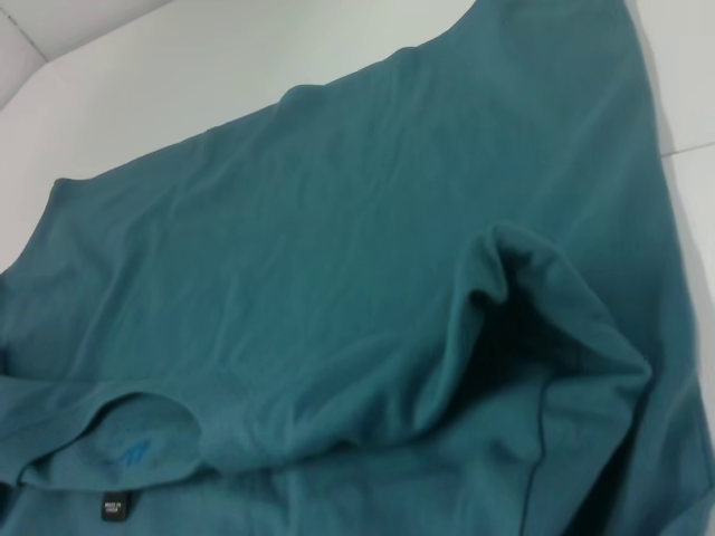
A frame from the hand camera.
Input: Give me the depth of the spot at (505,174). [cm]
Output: Roughly 36.1 cm.
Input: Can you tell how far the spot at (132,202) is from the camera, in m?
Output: The camera is 0.566 m from the spot at (132,202).
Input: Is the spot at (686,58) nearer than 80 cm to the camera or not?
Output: Yes.
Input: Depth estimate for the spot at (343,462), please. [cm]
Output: Maybe 27.8 cm.
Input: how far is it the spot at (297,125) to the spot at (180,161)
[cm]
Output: approx 12.2 cm
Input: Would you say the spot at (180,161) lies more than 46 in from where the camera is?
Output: No.
